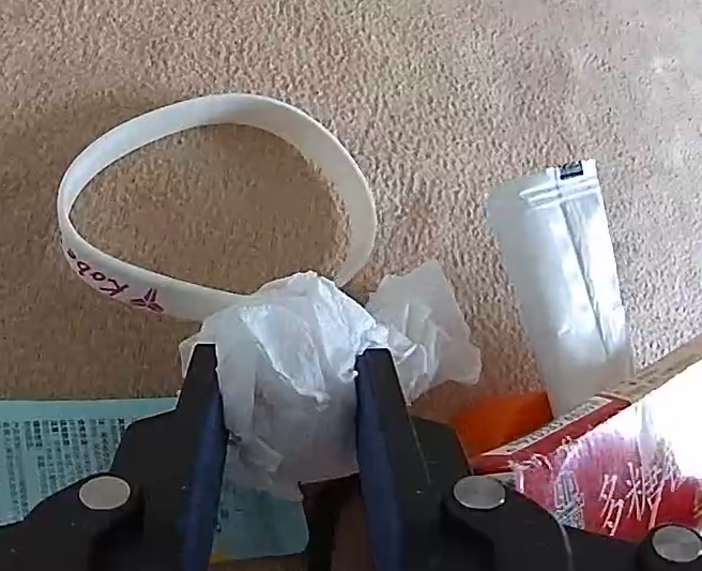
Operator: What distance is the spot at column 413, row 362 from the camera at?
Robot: around 12.3 cm
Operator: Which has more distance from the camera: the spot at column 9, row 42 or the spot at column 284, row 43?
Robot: the spot at column 284, row 43
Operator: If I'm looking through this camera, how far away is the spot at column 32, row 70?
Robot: around 13.9 cm
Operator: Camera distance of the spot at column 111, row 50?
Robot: around 15.0 cm
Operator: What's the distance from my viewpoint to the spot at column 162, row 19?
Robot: around 15.9 cm
